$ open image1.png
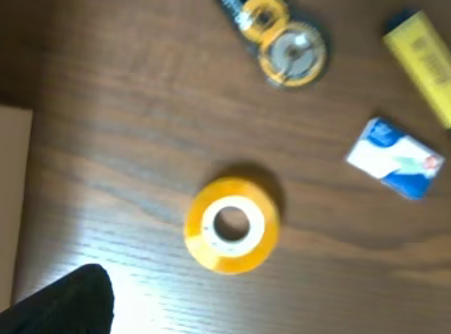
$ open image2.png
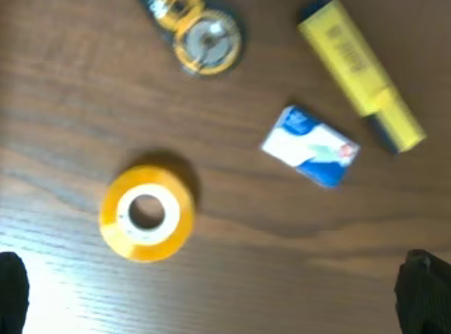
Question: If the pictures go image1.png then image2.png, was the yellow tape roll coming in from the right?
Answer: yes

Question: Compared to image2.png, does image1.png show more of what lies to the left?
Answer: yes

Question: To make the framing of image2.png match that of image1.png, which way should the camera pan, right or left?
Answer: left

